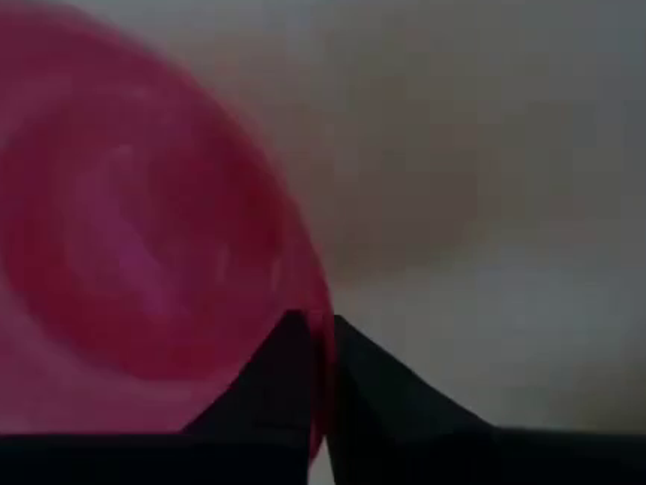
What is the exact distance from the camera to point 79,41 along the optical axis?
0.11 m

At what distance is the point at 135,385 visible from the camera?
0.13m

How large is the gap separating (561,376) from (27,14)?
0.513 feet

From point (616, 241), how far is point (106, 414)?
0.444 feet

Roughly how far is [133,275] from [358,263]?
0.197 feet

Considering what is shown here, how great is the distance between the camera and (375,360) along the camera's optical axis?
80mm

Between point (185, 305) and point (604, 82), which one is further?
point (185, 305)

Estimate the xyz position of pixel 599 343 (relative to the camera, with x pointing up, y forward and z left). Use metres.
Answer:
(-0.024, 0.122, -0.064)

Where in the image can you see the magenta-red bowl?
(318, 406)

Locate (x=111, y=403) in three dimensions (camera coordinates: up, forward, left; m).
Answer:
(-0.046, 0.132, 0.061)

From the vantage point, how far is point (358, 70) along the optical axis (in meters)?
0.10

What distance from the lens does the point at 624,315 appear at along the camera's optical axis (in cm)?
11.9

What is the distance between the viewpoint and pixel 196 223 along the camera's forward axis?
121 millimetres

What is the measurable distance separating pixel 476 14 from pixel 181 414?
120 millimetres

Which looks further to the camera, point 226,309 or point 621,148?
point 226,309

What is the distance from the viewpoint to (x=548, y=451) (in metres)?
0.04

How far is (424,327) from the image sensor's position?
0.13 metres

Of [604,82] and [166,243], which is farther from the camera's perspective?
[166,243]
